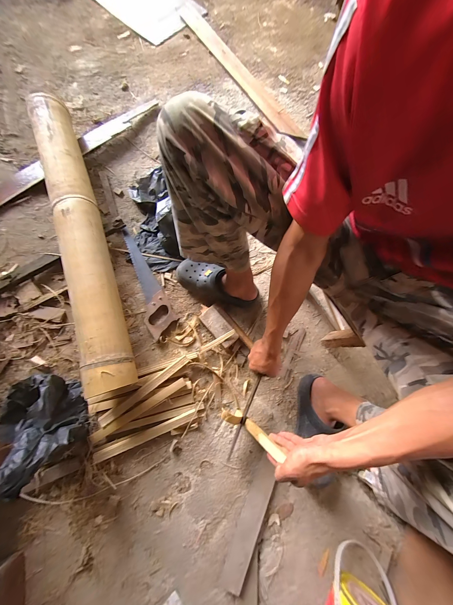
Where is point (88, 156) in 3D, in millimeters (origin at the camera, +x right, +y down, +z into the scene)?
(-509, -537, 810)

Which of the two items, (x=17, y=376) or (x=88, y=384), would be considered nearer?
(x=88, y=384)

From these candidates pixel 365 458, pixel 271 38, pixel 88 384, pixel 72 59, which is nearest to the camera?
pixel 365 458

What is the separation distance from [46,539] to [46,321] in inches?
21.39

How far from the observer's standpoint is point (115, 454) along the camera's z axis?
1.861 feet

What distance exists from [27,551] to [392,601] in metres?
0.860

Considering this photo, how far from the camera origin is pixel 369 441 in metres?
0.317

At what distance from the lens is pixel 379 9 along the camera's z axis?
0.132 meters

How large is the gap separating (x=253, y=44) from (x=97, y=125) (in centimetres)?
90.5

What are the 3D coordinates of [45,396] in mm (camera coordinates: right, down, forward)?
(-396, 205, 480)

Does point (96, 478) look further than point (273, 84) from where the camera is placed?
No

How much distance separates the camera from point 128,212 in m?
0.799

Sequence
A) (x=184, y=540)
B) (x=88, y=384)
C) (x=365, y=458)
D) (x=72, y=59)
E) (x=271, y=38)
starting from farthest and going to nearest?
1. (x=271, y=38)
2. (x=72, y=59)
3. (x=184, y=540)
4. (x=88, y=384)
5. (x=365, y=458)

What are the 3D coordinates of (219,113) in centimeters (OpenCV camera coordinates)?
(-1.1, -27.9, 32.5)

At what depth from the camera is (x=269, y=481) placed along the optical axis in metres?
0.580

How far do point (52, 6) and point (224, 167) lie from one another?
140.8 centimetres

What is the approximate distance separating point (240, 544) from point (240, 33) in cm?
203.2

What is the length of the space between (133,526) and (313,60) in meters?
1.944

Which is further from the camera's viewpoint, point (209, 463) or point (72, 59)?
point (72, 59)

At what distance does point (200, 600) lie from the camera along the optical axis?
1.717ft

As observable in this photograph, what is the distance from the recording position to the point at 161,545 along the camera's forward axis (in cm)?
54.3

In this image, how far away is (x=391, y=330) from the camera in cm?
36.6

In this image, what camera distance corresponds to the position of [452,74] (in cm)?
13.7
